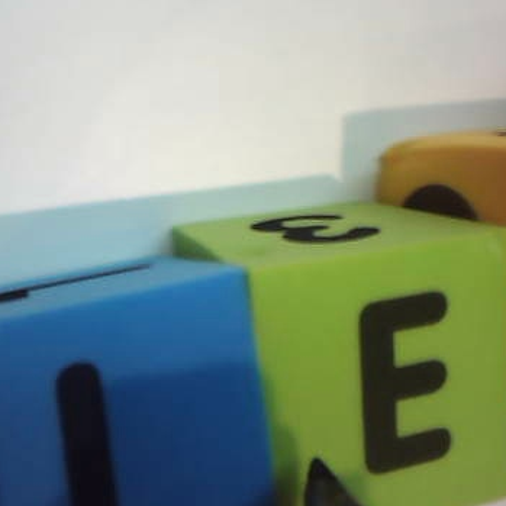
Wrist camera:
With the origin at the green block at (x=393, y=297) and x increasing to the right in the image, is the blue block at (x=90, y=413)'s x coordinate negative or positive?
Negative
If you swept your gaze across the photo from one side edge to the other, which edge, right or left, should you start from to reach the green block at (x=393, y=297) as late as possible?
Left
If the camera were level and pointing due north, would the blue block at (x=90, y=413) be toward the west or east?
West
